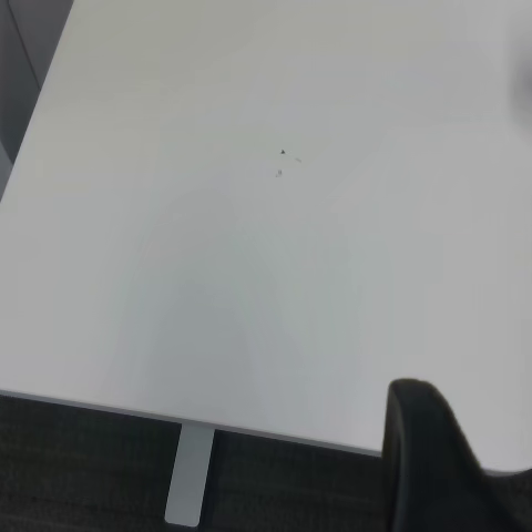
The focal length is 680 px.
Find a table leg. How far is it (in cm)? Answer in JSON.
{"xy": [184, 501], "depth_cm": 133.2}
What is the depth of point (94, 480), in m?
1.382
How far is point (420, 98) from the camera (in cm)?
59.7
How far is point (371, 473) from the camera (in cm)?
138.0
